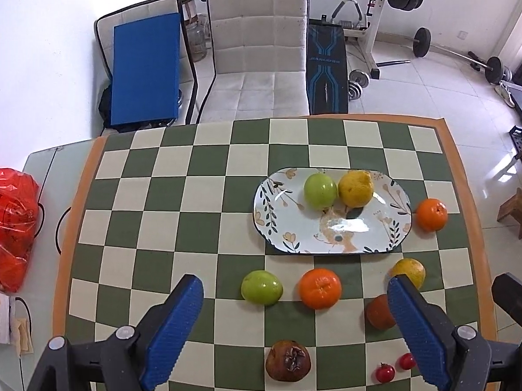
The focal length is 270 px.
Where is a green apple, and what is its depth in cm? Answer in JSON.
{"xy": [261, 288], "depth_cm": 36.3}
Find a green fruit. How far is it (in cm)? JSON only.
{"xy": [319, 187], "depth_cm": 42.2}
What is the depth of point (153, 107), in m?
0.864
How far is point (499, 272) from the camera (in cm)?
113.1
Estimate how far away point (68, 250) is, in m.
0.401
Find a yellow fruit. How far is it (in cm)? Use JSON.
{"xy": [356, 187], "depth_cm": 41.7}
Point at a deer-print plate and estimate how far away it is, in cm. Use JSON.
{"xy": [297, 229], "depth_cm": 44.1}
